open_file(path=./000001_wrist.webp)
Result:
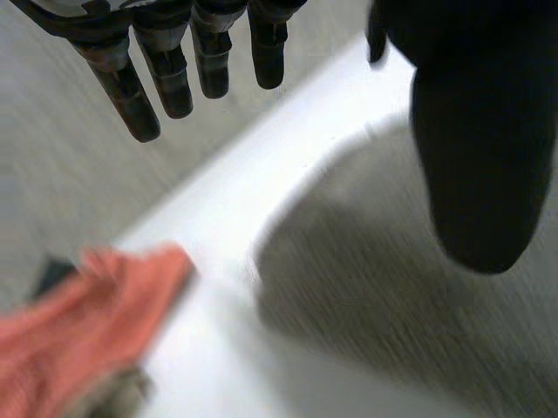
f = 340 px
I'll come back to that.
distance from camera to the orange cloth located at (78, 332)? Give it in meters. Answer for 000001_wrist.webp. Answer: Roughly 0.301 meters
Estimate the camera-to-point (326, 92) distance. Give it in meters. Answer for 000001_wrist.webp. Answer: Roughly 0.646 meters
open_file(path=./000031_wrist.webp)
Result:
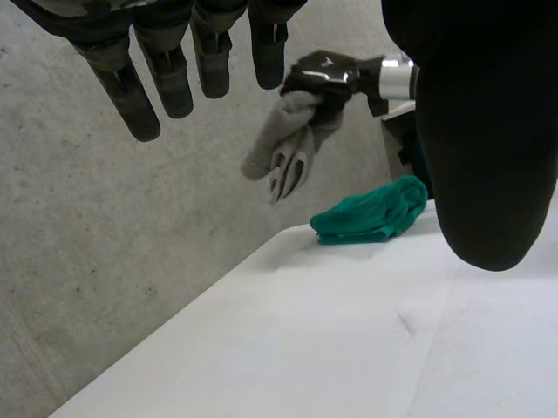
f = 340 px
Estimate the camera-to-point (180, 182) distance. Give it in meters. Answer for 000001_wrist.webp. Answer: Roughly 0.674 meters
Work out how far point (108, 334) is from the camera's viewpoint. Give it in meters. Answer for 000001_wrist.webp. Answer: Roughly 0.295 meters
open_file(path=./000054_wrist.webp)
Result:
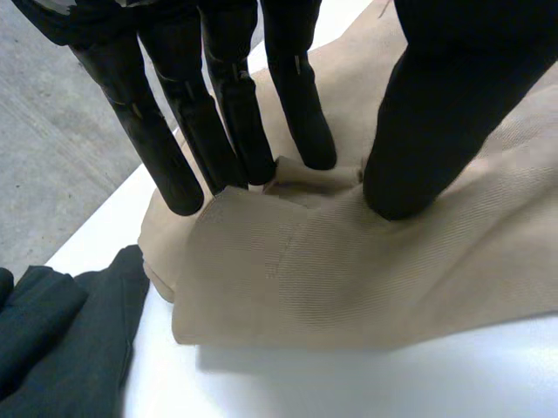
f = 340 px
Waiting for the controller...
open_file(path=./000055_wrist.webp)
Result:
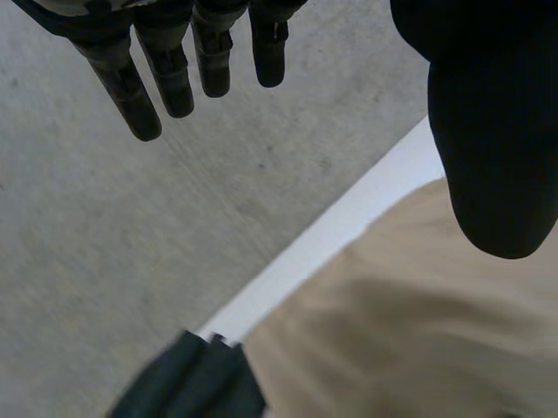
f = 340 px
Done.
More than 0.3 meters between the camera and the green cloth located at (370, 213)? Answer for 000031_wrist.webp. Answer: Yes
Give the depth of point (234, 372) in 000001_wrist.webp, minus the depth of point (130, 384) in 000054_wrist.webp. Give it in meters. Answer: 0.071 meters
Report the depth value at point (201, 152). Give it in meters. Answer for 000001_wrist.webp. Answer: Roughly 0.689 meters
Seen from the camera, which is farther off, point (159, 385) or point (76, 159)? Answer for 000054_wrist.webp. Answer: Point (76, 159)
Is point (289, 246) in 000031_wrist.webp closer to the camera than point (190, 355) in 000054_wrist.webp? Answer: No
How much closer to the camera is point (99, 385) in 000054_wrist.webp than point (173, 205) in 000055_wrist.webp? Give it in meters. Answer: 0.436 meters
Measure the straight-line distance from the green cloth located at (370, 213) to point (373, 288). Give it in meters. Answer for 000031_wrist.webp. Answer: Roughly 0.173 meters
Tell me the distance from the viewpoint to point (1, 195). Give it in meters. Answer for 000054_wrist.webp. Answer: Roughly 0.413 meters
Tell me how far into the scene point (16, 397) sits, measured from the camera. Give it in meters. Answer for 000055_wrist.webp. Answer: Roughly 0.503 meters
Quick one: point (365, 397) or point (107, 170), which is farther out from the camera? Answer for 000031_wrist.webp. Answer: Point (107, 170)
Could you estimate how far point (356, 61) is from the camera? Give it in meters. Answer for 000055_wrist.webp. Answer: Roughly 0.741 meters
